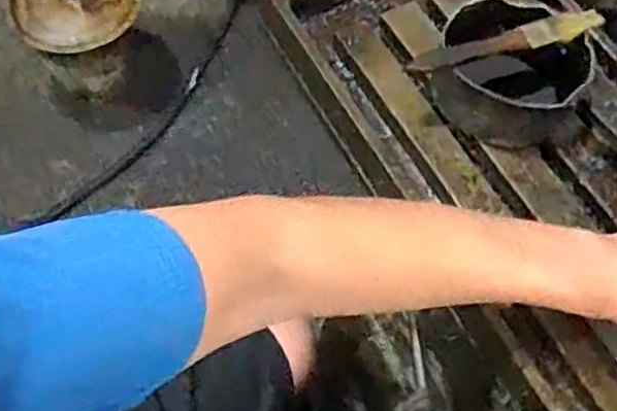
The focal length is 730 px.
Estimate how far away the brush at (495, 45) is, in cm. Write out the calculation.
Edge pixels: (414, 59), (605, 19)
True size across the view ≈ 14.2 cm
Size in the image = √((605 - 414)² + (59 - 19)²) = 195 px
Distance = focal length × true size / size in the image = 730 × 14.2 / 195 = 53.2 cm
